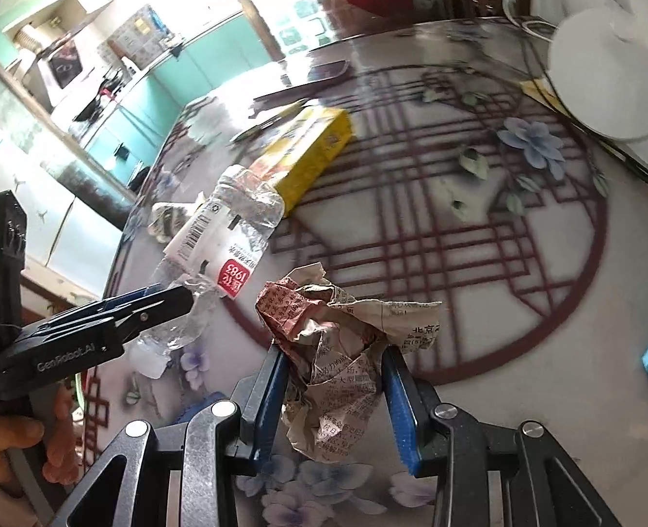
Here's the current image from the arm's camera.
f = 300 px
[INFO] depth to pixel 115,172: 166 cm.
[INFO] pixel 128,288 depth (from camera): 36 cm.
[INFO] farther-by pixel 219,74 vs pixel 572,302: 199 cm.
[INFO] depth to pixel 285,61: 53 cm.
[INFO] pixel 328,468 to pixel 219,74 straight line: 285 cm.
